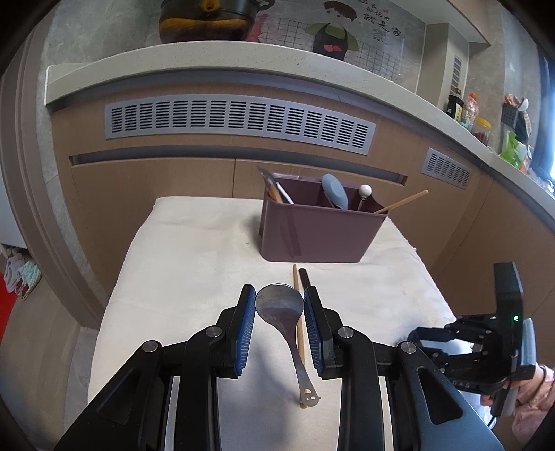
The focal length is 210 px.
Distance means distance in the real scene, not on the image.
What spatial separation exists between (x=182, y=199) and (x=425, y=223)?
732 mm

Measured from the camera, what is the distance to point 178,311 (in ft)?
0.744

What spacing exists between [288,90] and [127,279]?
41.9 centimetres

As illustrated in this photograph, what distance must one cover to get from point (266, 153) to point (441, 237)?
0.738 metres

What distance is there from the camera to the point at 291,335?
121mm

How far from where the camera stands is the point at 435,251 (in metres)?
0.713

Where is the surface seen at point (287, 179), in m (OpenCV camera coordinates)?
(0.014, -0.084, 0.319)

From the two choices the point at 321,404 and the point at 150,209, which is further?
the point at 150,209

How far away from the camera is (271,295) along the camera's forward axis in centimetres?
11.7

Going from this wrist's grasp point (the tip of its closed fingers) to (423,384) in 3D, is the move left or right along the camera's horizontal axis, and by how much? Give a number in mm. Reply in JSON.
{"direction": "right", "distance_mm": 49}

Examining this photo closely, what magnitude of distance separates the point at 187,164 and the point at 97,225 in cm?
33.6

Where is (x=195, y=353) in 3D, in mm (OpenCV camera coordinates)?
(-29, 42, 62)

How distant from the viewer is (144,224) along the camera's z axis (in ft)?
1.124

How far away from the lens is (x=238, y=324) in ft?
0.270

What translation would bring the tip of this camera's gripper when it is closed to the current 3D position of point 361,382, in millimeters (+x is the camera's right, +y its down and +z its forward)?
(26, 10, -81)

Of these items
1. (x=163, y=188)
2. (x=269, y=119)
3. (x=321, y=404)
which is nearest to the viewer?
(x=321, y=404)

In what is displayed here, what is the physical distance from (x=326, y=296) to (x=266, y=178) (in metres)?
0.183

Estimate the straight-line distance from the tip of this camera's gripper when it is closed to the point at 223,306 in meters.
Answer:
0.144

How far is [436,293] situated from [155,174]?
24.20 inches

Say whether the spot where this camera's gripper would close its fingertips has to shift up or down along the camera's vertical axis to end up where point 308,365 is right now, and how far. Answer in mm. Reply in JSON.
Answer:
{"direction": "down", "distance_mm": 108}

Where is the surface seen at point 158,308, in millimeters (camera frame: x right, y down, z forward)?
(-148, 91, 222)

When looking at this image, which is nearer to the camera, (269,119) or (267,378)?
(267,378)

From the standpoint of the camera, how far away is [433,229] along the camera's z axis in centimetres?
62.9

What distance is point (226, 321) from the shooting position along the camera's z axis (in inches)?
3.41

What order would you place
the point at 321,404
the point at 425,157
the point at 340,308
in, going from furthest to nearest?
the point at 425,157 → the point at 340,308 → the point at 321,404

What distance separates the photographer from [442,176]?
19.54 inches
